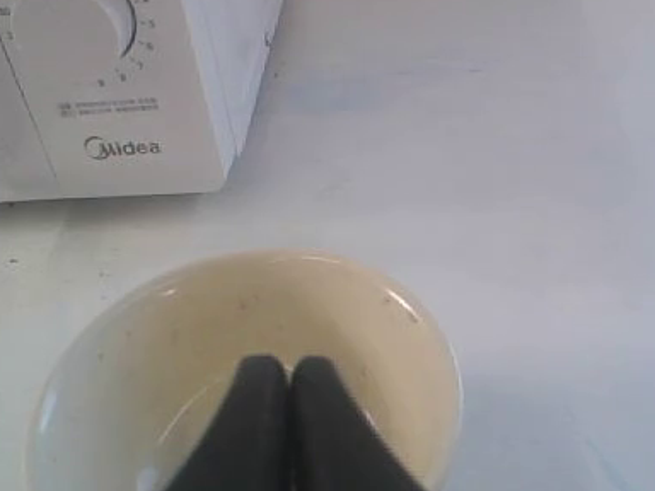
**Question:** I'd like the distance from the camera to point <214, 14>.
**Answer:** 36.9 centimeters

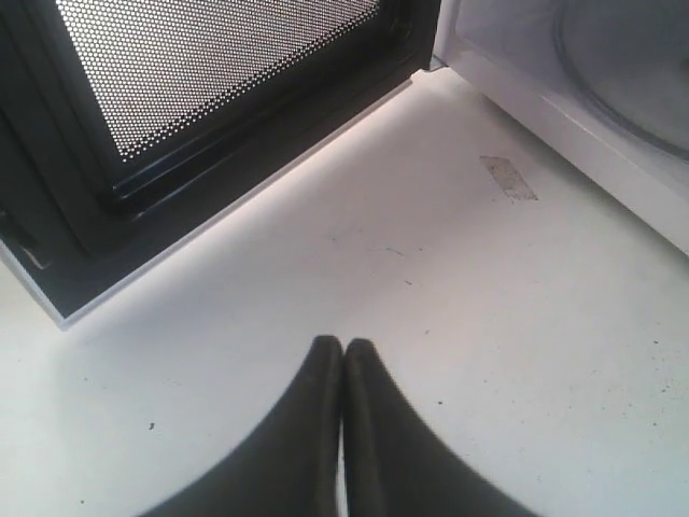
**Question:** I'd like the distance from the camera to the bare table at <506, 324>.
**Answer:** 32.9 centimeters

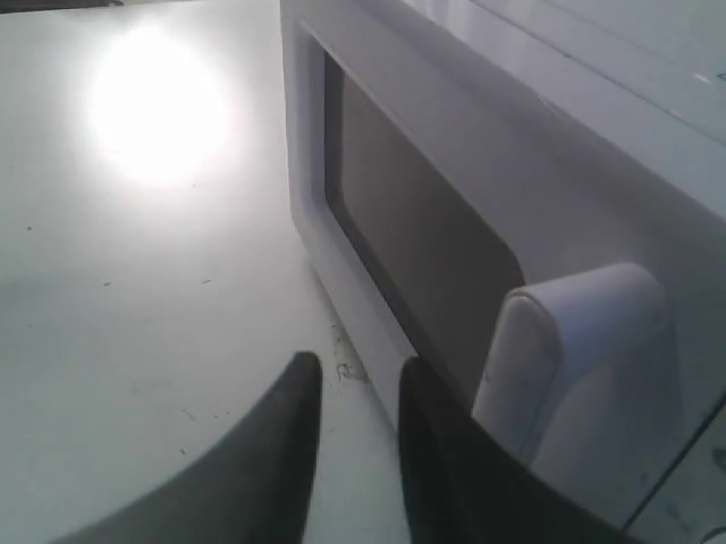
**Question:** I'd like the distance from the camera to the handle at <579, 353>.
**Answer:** 12.8 centimeters

